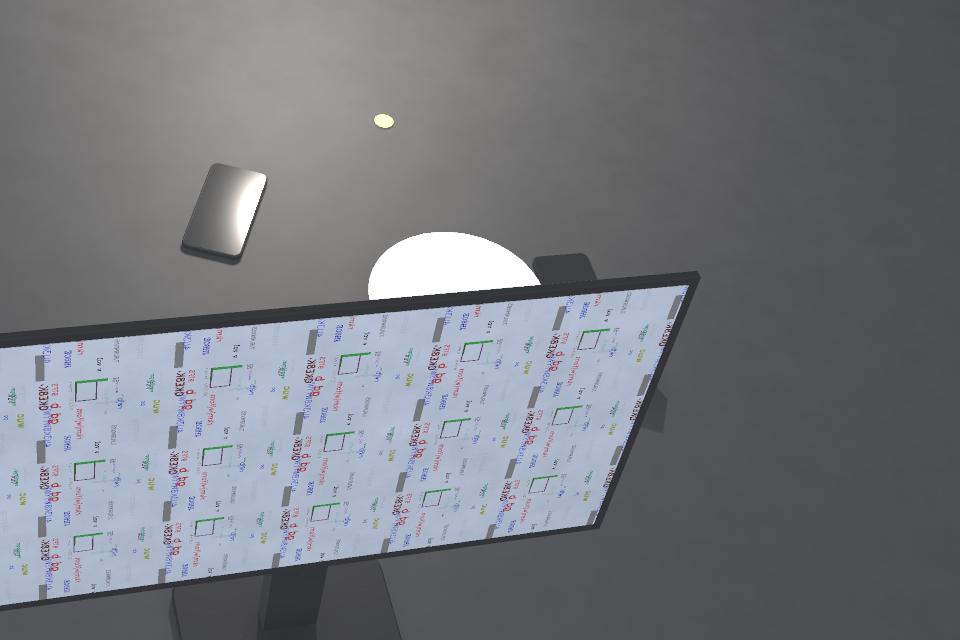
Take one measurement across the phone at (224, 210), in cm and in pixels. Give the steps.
Actual size ≈ 7.3 cm
Edge pixels: (197, 201), (253, 221)
Size in pixels = sqrt((253 - 197)^2 + (221 - 201)^2) = 59 px
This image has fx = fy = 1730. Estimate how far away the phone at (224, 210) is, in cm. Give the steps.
Depth = focal length * actual size / size in pixels = 1730 * 7.3 / 59 = 214.1 cm
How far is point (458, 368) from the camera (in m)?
1.470
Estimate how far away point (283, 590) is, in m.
1.685
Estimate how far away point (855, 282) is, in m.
2.241
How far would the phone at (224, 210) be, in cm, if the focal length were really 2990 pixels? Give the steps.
Depth = focal length * actual size / size in pixels = 2990 * 7.3 / 59 = 369.9 cm
